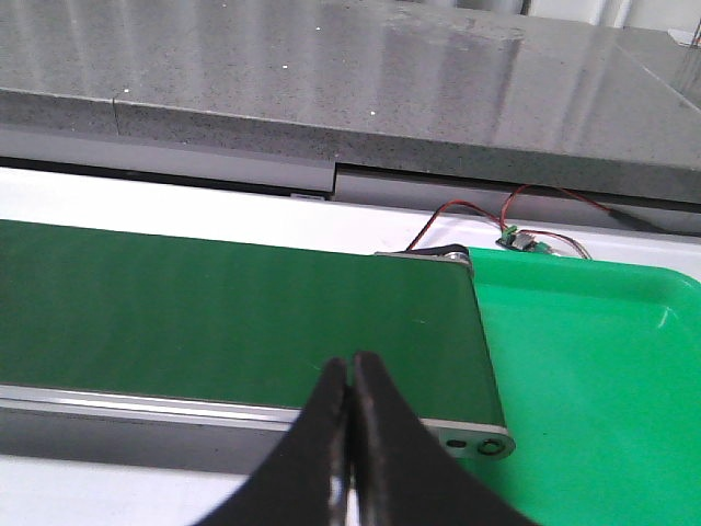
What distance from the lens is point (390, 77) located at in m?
0.69

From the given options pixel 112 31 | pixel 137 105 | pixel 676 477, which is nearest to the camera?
pixel 676 477

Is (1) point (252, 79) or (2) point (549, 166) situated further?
(1) point (252, 79)

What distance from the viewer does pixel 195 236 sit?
1.752 feet

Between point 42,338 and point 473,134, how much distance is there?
438 mm

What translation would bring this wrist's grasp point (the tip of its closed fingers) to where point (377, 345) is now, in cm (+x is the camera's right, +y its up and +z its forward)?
(1.7, -3.0, 23.4)

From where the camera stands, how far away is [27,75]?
56.7 cm

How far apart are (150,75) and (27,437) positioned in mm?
413

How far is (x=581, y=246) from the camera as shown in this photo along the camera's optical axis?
54.3cm

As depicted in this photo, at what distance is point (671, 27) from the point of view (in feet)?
3.56

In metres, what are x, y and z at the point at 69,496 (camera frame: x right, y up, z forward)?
(-0.164, -0.146, 0.322)

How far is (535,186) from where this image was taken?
60.6 cm

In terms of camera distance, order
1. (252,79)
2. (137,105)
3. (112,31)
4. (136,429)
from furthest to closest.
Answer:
(112,31), (252,79), (137,105), (136,429)

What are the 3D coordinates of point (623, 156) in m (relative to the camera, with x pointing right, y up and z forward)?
(0.287, 0.098, 0.564)

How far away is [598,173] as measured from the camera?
1.855ft

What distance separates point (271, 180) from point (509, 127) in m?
0.27

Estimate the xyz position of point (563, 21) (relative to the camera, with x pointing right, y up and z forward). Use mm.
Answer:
(422, 445, 1060)

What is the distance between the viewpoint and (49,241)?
15.57 inches

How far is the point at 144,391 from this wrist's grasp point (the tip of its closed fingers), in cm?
22.6

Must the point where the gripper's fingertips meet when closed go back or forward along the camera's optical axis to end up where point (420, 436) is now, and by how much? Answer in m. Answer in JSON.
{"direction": "back", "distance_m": 0.036}

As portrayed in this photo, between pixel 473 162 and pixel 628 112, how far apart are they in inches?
10.10

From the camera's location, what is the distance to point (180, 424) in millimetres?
313

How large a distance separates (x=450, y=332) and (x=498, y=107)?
1.227ft

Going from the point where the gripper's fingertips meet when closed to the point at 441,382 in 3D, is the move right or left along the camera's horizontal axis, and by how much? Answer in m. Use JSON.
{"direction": "right", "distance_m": 0.055}

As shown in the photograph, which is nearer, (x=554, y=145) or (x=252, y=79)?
(x=554, y=145)

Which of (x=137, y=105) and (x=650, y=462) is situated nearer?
(x=650, y=462)

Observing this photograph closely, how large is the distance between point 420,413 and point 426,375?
30 mm
